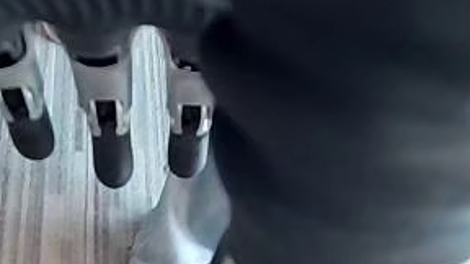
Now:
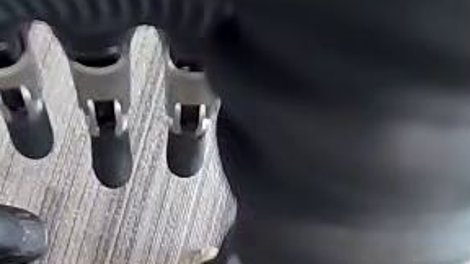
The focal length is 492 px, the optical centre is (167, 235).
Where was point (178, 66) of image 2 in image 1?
on the gripper
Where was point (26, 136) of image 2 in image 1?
on the gripper
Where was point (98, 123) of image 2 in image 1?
on the gripper
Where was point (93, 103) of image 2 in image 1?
on the gripper
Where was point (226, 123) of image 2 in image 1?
on the gripper
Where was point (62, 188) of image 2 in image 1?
out of view
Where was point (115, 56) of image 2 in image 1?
on the gripper
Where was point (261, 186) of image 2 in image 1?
on the gripper
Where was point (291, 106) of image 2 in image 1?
on the gripper
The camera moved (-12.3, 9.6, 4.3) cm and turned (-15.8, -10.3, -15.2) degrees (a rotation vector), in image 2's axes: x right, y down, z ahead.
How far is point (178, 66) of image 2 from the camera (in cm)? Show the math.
Match in image 1: it moves with the camera, so can't triangulate
Estimated depth ≈ 13.0 cm
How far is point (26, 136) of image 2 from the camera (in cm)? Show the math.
Match in image 1: it moves with the camera, so can't triangulate
Estimated depth ≈ 18.2 cm
